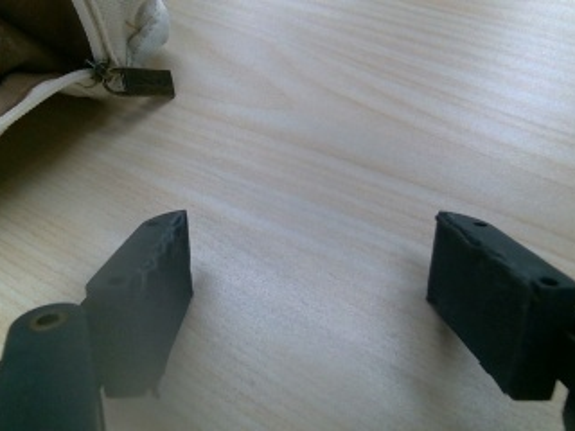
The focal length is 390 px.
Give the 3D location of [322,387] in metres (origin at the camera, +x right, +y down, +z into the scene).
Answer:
(0.009, 0.044, 0.100)

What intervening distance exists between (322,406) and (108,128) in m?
0.12

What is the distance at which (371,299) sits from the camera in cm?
11.2

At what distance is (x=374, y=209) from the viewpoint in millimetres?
128

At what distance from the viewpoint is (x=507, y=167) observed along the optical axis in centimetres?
13.8

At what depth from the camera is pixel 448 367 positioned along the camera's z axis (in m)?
0.10

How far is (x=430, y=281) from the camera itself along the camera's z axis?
0.11 metres

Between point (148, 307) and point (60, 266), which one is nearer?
point (148, 307)

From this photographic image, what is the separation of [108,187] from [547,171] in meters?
0.15

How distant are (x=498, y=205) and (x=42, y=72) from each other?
5.85 inches

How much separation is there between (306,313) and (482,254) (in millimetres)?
50

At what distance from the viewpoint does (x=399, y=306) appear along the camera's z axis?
11.1 centimetres

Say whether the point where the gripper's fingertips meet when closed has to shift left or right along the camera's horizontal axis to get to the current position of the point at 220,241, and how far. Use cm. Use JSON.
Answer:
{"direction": "left", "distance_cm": 2.6}

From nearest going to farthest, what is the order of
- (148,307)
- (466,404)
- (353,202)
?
(148,307)
(466,404)
(353,202)

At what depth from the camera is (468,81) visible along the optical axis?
0.525 feet

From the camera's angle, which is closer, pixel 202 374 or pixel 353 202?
pixel 202 374

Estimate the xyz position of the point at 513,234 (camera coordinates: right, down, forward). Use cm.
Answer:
(7.1, 0.6, 12.4)

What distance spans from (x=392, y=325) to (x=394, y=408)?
21 millimetres

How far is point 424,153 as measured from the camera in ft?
0.46

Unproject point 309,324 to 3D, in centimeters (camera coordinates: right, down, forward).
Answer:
(0.6, 3.0, 10.8)

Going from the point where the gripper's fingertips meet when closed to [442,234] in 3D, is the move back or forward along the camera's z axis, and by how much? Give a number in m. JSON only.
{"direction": "back", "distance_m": 0.022}

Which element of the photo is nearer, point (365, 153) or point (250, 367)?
point (250, 367)

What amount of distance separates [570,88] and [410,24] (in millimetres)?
71

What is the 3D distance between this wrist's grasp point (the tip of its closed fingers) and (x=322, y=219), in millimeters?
14

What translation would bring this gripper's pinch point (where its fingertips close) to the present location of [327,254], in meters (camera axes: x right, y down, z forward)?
(0.007, 0.005, 0.006)

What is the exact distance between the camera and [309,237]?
0.399ft

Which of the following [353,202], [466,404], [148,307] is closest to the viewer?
[148,307]
